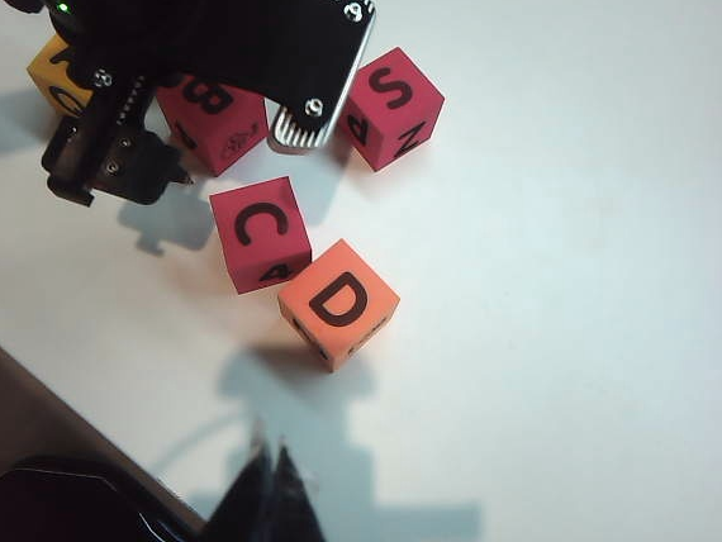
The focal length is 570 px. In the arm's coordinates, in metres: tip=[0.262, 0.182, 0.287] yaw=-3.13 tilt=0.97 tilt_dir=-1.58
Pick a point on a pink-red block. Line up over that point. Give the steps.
Pink-red block: at (259, 218)
Where the gripper would land: (301, 484)
Offset right in the picture ≈ -0.030 m
Offset up in the picture ≈ 0.143 m
Picture right, in the arm's axes = (cos(yaw), sin(yaw)) = (cos(-3.13), sin(-3.13)) = (-1.000, -0.012)
Picture up, in the arm's axes = (-sin(yaw), cos(yaw)) = (0.012, -1.000)
Move = offset right * picture right + offset up * picture up = -0.030 * (-1.000, -0.012) + 0.143 * (0.012, -1.000) = (0.032, -0.143) m
New position = tip + move = (0.262, 0.182) + (0.032, -0.143) = (0.294, 0.039) m
Length of the move = sqrt(0.032^2 + (-0.143)^2) = 0.147 m
Already lined up (within 0.02 m)? 0.147 >= 0.02, so no
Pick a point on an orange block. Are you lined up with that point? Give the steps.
Orange block: at (337, 302)
Where the gripper would land: (301, 484)
Offset right in the picture ≈ 0.018 m
Offset up in the picture ≈ 0.094 m
Picture right, in the arm's axes = (cos(yaw), sin(yaw)) = (cos(-3.13), sin(-3.13)) = (-1.000, -0.012)
Picture up, in the arm's axes = (-sin(yaw), cos(yaw)) = (0.012, -1.000)
Move = offset right * picture right + offset up * picture up = 0.018 * (-1.000, -0.012) + 0.094 * (0.012, -1.000) = (-0.017, -0.094) m
New position = tip + move = (0.262, 0.182) + (-0.017, -0.094) = (0.245, 0.088) m
Length of the move = sqrt((-0.017)^2 + (-0.094)^2) = 0.096 m
Lined up (within 0.02 m)? 0.096 >= 0.02, so no
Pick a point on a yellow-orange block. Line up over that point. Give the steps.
Yellow-orange block: at (67, 98)
Where the gripper would land: (301, 484)
Offset right in the picture ≈ -0.163 m
Offset up in the picture ≈ 0.232 m
Picture right, in the arm's axes = (cos(yaw), sin(yaw)) = (cos(-3.13), sin(-3.13)) = (-1.000, -0.012)
Picture up, in the arm's axes = (-sin(yaw), cos(yaw)) = (0.012, -1.000)
Move = offset right * picture right + offset up * picture up = -0.163 * (-1.000, -0.012) + 0.232 * (0.012, -1.000) = (0.166, -0.230) m
New position = tip + move = (0.262, 0.182) + (0.166, -0.230) = (0.428, -0.048) m
Length of the move = sqrt(0.166^2 + (-0.230)^2) = 0.284 m
Already lined up (within 0.02 m)? 0.284 >= 0.02, so no
